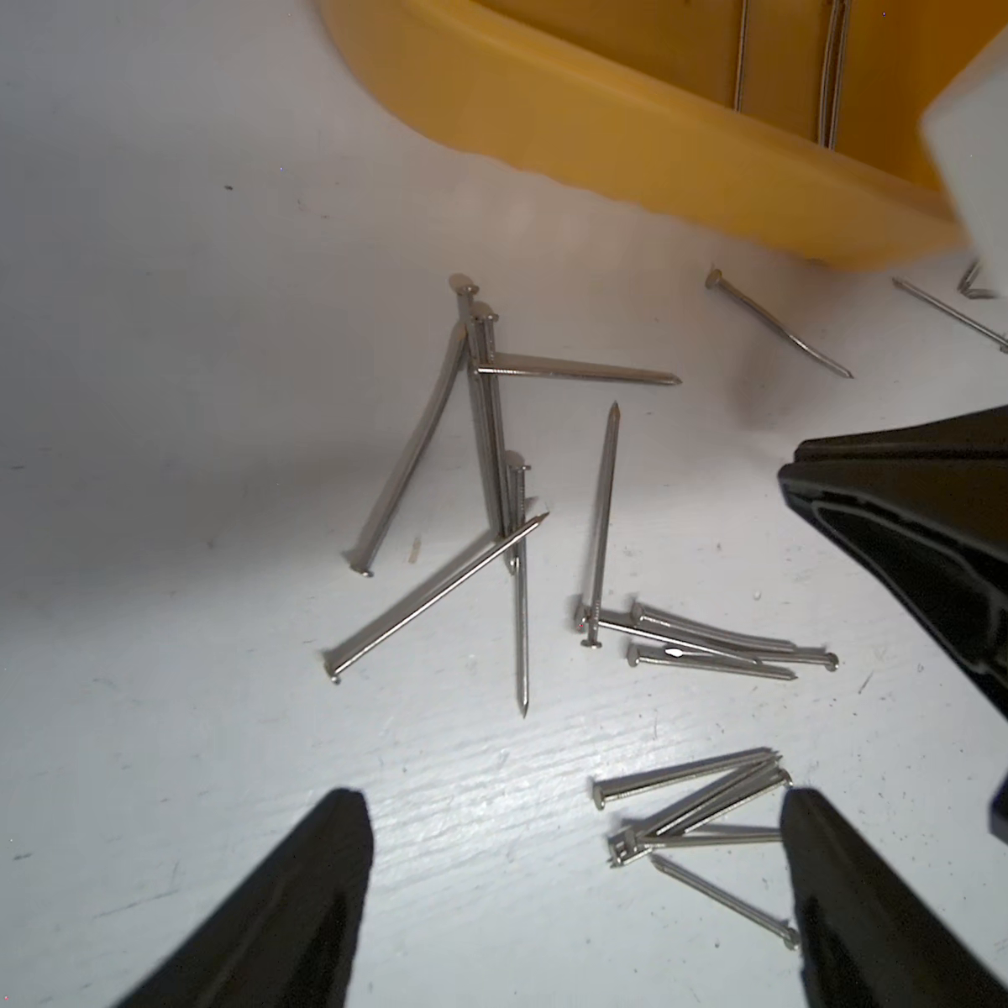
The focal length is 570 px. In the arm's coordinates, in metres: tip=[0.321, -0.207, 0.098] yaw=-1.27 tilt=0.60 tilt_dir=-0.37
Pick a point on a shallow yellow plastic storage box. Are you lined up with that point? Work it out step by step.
Shallow yellow plastic storage box: at (655, 148)
Spot straight below the gripper: (473, 668)
Gap right in the image ≈ 0.036 m
Gap up in the image ≈ 0.131 m
Image right, in the arm's axes = (cos(yaw), sin(yaw)) = (cos(-1.27), sin(-1.27)) = (0.296, -0.955)
Image up, in the arm's axes = (-sin(yaw), cos(yaw)) = (0.955, 0.296)
Move = gap right × image right + gap up × image up = 0.036 × (0.296, -0.955) + 0.131 × (0.955, 0.296) = (0.136, 0.004) m
Goal = tip + move = (0.321, -0.207) + (0.136, 0.004) = (0.457, -0.203) m
Distance to move = √(0.136² + 0.004²) = 0.136 m
Lined up (within 0.02 m)? 0.136 ≥ 0.02, so no
